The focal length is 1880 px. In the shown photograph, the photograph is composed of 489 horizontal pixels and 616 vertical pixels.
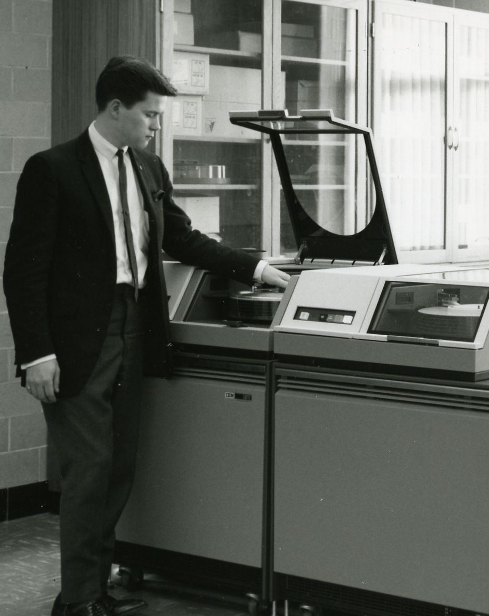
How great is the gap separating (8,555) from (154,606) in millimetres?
1053

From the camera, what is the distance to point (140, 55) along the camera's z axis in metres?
6.90

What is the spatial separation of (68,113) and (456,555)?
9.86 feet

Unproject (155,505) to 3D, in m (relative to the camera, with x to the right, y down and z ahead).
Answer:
(-0.28, 0.61, 5.82)

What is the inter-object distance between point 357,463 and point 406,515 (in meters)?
0.22

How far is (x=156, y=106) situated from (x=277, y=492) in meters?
1.16

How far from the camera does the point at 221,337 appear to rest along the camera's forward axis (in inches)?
220

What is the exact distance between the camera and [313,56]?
8236 millimetres

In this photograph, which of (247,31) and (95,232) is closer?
(95,232)

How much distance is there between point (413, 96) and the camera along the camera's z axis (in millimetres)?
8984

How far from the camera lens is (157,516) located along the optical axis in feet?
19.1

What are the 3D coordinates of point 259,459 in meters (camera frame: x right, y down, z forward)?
(0.04, 0.44, 5.45)

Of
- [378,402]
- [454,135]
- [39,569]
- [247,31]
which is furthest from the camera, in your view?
[454,135]

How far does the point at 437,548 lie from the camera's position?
494 centimetres

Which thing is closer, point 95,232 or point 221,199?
point 95,232

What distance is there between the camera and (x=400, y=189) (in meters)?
9.13

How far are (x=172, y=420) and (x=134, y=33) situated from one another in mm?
1791

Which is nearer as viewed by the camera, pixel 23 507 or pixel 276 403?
pixel 276 403

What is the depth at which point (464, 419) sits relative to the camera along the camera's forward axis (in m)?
4.83

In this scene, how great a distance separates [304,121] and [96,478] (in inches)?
54.0

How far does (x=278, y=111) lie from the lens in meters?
5.67

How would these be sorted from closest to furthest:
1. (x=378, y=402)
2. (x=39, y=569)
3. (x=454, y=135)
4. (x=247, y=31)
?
(x=378, y=402), (x=39, y=569), (x=247, y=31), (x=454, y=135)

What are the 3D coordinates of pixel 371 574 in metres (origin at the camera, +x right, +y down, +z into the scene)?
(0.35, 0.73, 5.14)
